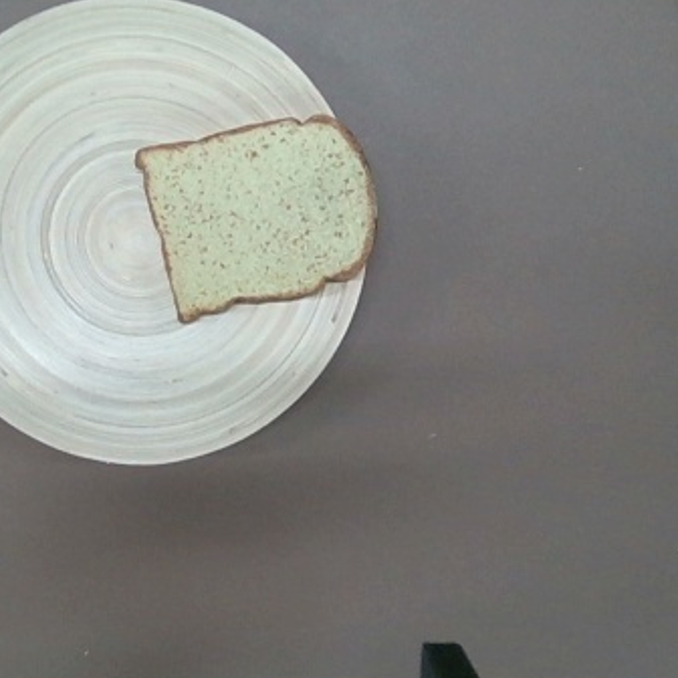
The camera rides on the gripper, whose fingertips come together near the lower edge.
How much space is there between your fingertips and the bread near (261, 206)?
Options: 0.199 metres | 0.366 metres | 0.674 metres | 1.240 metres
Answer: 0.366 metres
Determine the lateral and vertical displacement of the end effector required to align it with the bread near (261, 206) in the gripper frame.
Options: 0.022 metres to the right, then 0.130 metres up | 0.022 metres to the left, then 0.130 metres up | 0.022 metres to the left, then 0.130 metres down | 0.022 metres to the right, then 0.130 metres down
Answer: 0.022 metres to the right, then 0.130 metres up
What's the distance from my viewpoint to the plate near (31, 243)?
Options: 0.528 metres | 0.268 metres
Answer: 0.528 metres
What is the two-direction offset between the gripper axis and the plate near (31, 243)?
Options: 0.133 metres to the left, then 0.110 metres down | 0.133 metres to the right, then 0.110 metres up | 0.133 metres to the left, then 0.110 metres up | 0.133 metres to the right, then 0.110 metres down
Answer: 0.133 metres to the left, then 0.110 metres up
